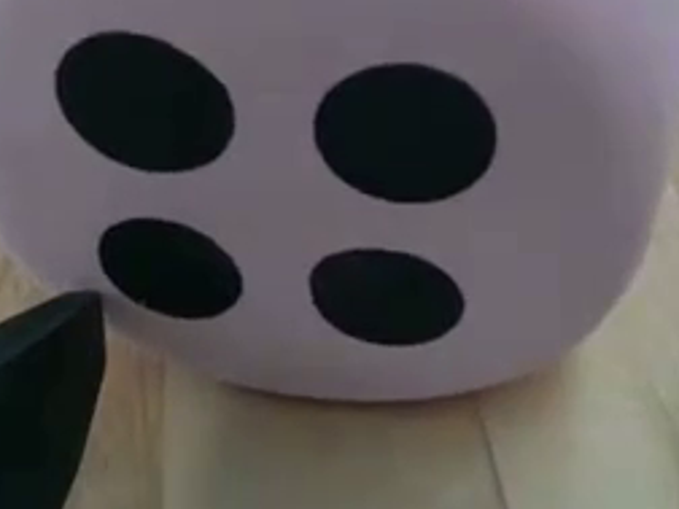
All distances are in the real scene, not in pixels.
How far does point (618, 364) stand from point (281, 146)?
2.65 inches

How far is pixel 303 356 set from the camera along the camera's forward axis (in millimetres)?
112

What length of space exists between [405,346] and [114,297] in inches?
1.42

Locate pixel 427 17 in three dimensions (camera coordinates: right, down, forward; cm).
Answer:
(0.7, -2.0, 7.2)

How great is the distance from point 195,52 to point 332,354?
4.6 centimetres

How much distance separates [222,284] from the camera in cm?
10.3

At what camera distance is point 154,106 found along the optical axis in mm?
83

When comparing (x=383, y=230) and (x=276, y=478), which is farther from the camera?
(x=276, y=478)

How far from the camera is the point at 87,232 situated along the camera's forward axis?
10.0 centimetres

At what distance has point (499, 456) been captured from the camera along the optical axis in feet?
0.390

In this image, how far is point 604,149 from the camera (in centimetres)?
8.1

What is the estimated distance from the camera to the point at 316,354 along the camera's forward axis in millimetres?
111

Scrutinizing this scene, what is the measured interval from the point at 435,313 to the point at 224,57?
0.040 metres

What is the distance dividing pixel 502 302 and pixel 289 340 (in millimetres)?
27

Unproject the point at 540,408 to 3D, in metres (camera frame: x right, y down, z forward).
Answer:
(0.028, 0.021, 0.123)

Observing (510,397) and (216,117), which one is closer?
(216,117)

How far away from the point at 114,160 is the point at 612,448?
7.5cm

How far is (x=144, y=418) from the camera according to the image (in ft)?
0.410

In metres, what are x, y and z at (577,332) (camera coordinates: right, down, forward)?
(0.028, 0.009, 0.105)

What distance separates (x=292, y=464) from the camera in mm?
119

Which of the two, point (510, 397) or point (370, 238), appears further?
point (510, 397)
